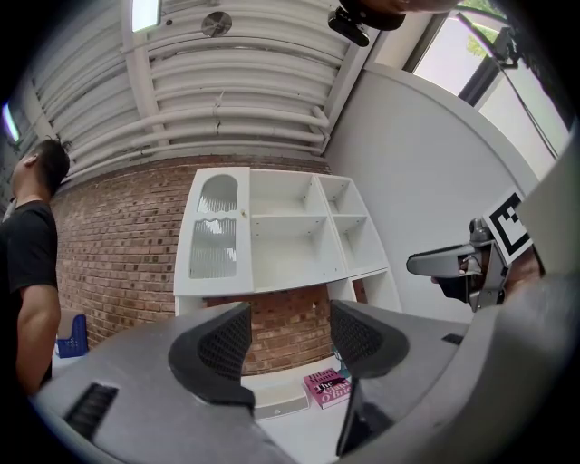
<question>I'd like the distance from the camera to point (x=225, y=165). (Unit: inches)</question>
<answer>45.4</answer>
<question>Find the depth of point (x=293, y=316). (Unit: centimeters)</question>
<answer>73.5</answer>
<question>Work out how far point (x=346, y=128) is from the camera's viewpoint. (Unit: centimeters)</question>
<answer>113.8</answer>
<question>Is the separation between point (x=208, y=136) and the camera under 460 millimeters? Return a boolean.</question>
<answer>false</answer>
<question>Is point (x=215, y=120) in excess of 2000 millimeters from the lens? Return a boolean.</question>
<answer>false</answer>
